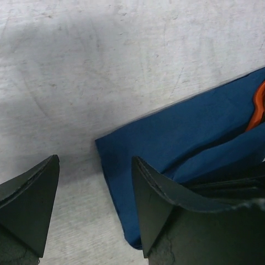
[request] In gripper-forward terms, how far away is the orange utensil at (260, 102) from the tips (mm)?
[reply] Along the gripper's pointing direction, the orange utensil at (260, 102) lies ahead of the fingertips by 66 mm.
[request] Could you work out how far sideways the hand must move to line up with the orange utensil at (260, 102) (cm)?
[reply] The off-center distance of the orange utensil at (260, 102) from the gripper centerline is 14.6 cm right.
